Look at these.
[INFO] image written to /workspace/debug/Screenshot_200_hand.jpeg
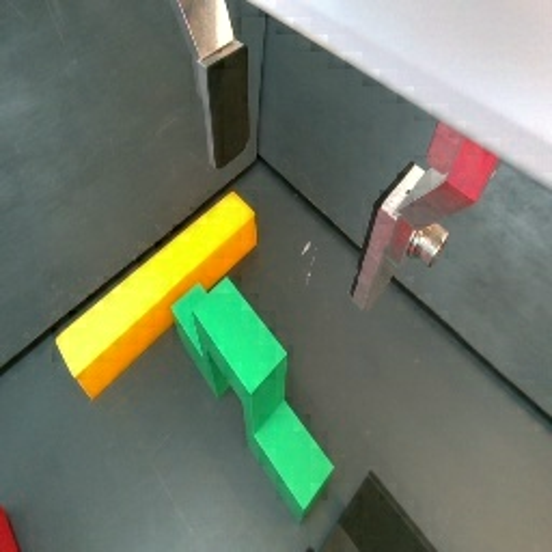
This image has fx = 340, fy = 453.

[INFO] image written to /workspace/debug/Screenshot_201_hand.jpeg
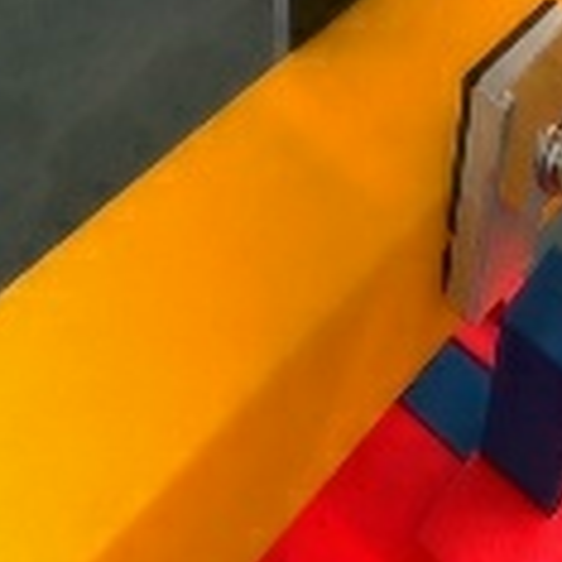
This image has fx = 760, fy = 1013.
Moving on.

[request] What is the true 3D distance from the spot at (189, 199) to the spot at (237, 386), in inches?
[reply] 1.1
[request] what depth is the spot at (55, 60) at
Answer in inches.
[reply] 15.8
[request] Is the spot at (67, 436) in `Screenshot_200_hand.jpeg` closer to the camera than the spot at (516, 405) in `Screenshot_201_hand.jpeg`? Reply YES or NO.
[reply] NO
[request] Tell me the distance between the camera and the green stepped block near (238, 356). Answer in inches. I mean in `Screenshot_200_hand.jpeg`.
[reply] 8.2
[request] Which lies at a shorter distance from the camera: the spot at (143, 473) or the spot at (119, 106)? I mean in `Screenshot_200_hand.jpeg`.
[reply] spot at (143, 473)
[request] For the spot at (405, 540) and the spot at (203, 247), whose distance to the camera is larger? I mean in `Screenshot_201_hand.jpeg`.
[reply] spot at (405, 540)
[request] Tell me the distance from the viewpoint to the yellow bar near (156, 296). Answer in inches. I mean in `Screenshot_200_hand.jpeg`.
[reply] 12.0
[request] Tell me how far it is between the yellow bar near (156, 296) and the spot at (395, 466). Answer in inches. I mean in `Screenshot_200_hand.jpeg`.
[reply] 9.1
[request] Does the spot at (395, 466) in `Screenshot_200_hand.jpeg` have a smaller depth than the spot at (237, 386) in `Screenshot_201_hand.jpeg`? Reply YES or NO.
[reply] NO
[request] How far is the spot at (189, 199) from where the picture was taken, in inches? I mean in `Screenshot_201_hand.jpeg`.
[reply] 4.8
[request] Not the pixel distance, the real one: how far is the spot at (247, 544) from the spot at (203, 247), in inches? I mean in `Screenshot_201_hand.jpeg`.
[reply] 1.4
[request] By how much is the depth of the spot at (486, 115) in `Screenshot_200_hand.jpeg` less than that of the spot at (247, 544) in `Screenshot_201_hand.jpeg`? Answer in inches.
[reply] 2.3
